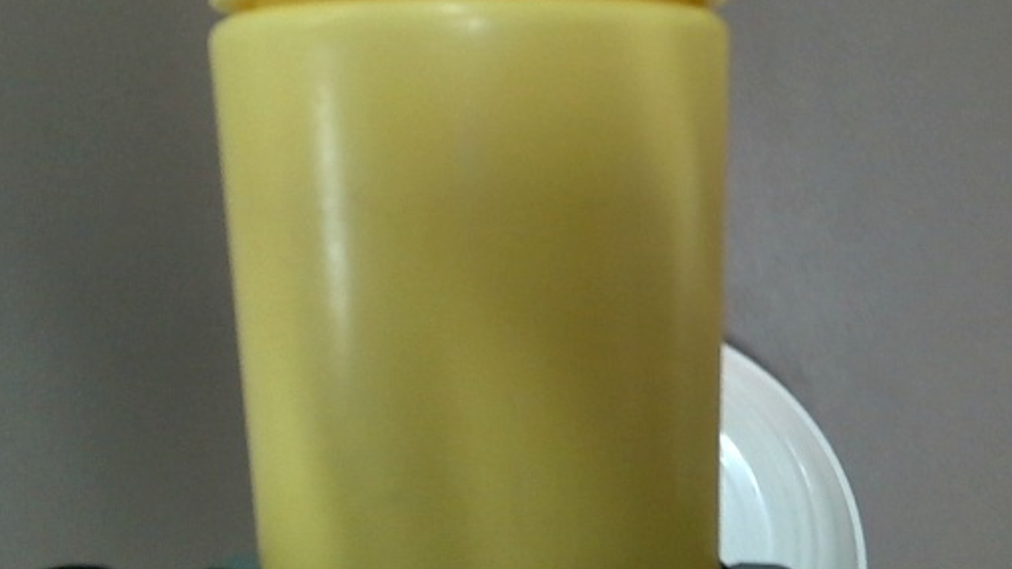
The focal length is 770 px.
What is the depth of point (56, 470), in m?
0.34
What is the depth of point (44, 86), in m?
0.33
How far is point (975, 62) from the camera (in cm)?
30.0
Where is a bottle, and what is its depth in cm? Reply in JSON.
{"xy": [470, 48], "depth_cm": 6.4}
